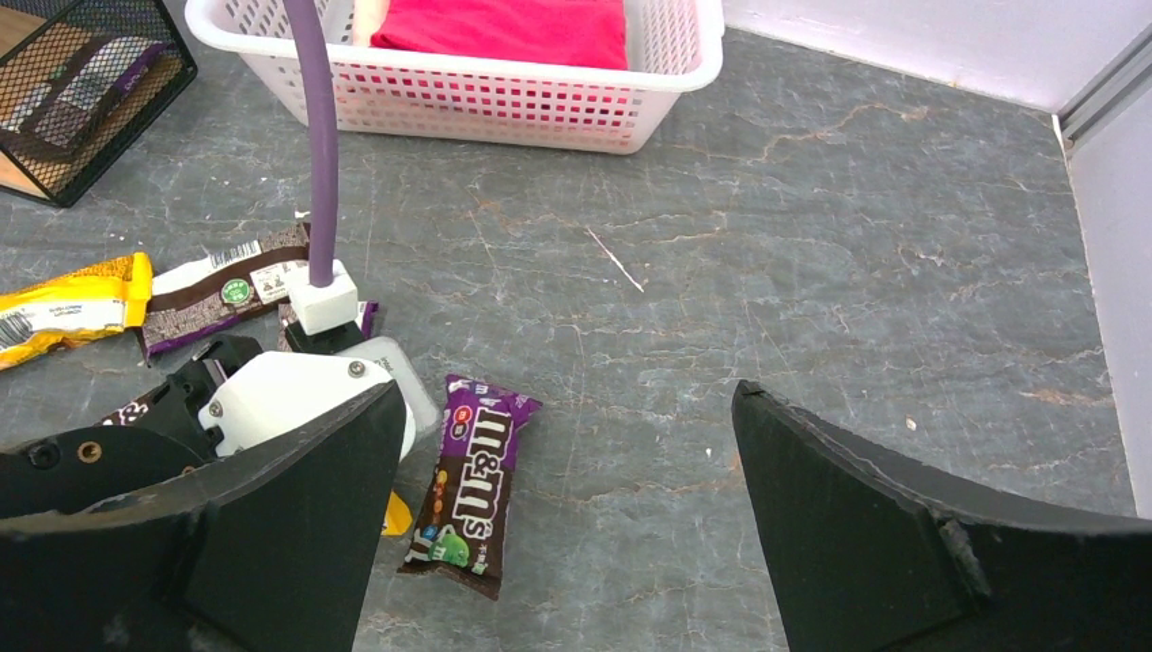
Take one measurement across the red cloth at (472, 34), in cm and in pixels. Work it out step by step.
Actual size: about 19.8 cm
Endpoints: (374, 34), (625, 34)
Size in pixels = 625 - 374 = 251 px
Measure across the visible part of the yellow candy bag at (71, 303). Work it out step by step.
Actual size: about 4.2 cm
Endpoints: (62, 275), (84, 342)
Size in pixels = sqrt((84 - 62)^2 + (342 - 275)^2) = 71 px
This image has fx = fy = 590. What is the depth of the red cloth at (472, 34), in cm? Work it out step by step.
Distance from the camera = focal length * actual size / size in pixels = 590 * 19.8 / 251 = 46.5 cm
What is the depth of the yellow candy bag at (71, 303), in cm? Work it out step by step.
Distance from the camera = focal length * actual size / size in pixels = 590 * 4.2 / 71 = 34.9 cm
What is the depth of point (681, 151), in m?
0.49
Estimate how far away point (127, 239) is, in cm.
40.2
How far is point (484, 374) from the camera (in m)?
0.38
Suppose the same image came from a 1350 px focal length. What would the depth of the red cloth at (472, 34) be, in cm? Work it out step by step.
Distance from the camera = focal length * actual size / size in pixels = 1350 * 19.8 / 251 = 106.5 cm
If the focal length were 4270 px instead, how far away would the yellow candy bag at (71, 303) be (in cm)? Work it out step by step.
Distance from the camera = focal length * actual size / size in pixels = 4270 * 4.2 / 71 = 252.6 cm
